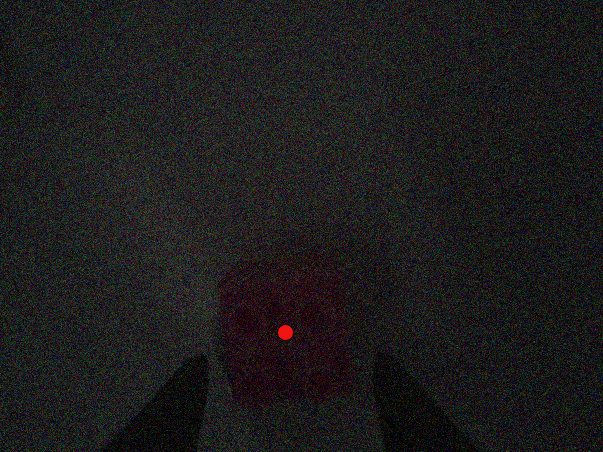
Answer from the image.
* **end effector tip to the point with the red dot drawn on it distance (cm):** 3.1
